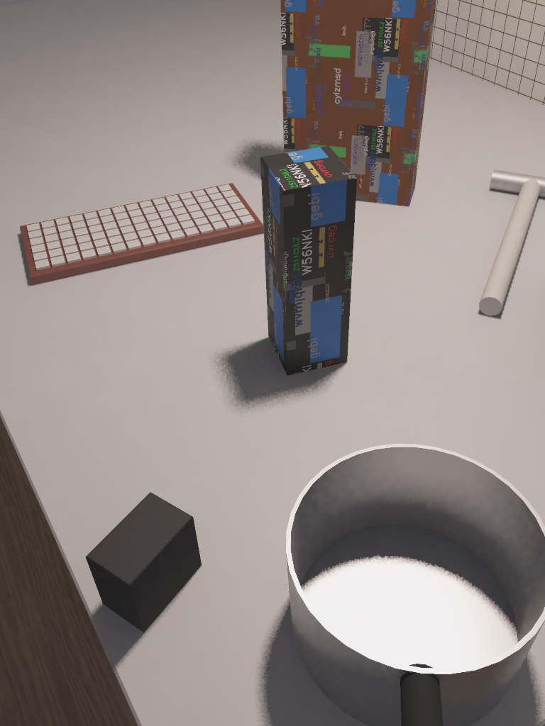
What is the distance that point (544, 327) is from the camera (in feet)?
2.479

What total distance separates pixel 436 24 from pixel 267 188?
95.1cm

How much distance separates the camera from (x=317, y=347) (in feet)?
2.286

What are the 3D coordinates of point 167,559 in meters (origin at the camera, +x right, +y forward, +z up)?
(-0.075, 0.496, -0.140)

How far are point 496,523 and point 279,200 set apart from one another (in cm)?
31.1

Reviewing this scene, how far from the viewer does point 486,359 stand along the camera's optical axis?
28.33 inches

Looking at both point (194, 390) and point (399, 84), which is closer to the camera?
point (194, 390)

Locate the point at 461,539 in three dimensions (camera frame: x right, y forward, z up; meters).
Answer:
(0.149, 0.547, -0.139)

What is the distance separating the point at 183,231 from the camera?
2.967 feet

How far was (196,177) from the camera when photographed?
1048 mm

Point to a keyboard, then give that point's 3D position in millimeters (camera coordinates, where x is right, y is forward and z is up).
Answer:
(136, 232), at (-177, 907, 171)

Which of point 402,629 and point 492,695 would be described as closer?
point 492,695

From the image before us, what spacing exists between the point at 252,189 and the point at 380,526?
0.603 metres

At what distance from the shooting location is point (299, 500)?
0.475 metres

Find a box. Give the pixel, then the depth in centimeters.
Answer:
[145, 561], 47.8 centimeters

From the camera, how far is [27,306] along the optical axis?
2.673 ft

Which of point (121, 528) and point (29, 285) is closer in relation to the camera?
point (121, 528)

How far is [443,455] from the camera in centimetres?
50.5

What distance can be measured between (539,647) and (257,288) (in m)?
0.489
